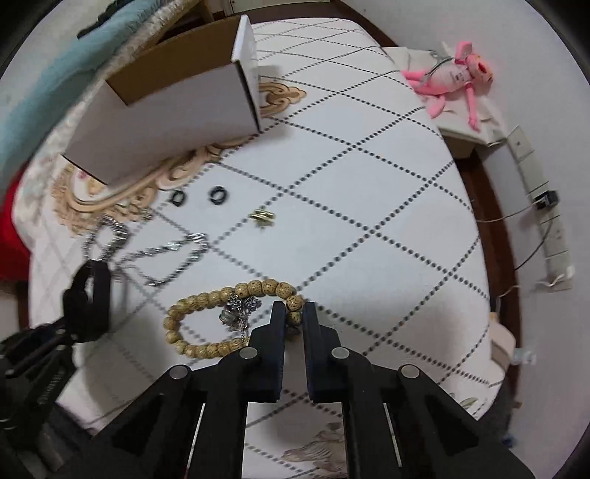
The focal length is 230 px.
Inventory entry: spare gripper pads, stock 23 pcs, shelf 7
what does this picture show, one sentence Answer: A robot gripper reaching toward some jewellery and small parts on a patterned white tabletop.
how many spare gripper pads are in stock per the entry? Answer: There are 23 pcs in stock.
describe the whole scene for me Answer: A black two-finger gripper is over a table with a white cloth patterned in dotted diamond lines. A beaded bracelet, a silver chain, two small black rings and a small gold-coloured piece lie on it, with a white box that's brown inside behind them. A pink toy and a power strip with cables are off to the right.
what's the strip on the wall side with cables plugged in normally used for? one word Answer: Power
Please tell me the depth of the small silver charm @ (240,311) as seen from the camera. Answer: Approx. 13.6 cm.
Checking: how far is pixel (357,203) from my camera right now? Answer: Approx. 14.4 cm.
